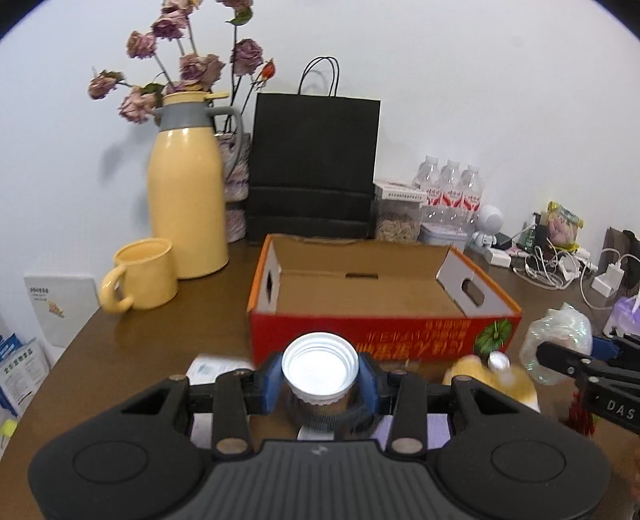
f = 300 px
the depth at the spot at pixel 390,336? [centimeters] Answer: about 30.0 cm
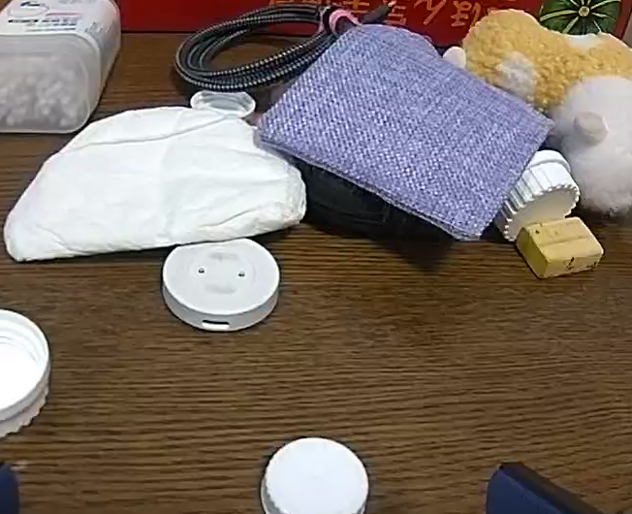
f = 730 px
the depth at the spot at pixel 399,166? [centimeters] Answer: about 26.1 cm
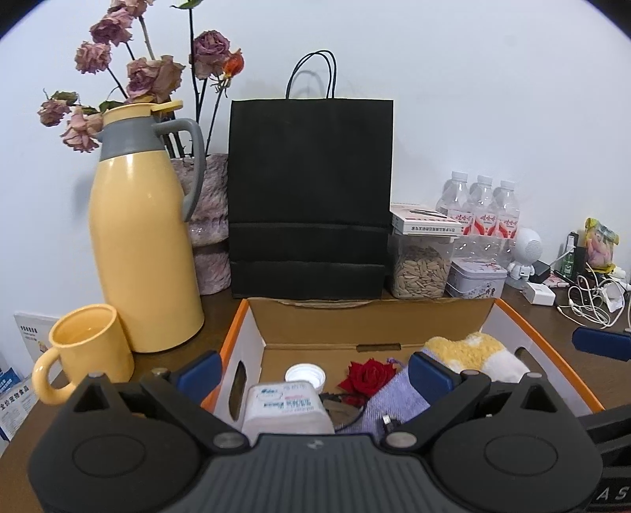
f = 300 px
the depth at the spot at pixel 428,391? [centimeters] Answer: about 11.4 cm
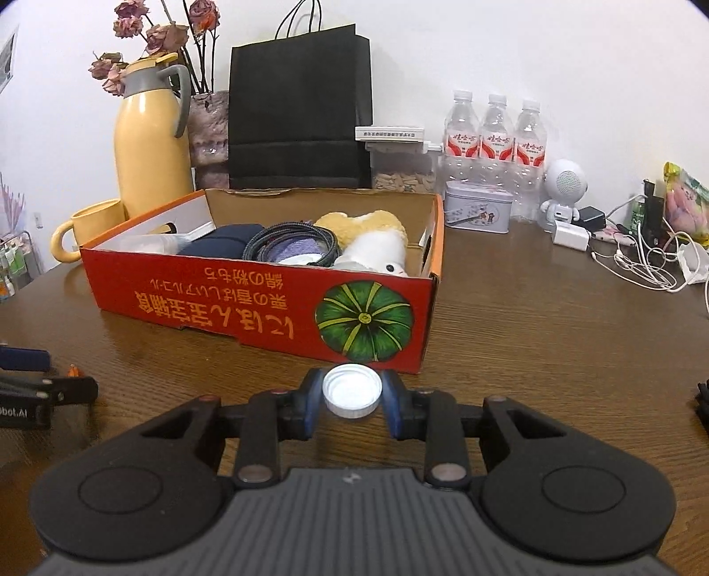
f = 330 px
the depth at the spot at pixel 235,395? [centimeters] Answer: about 19.0 cm
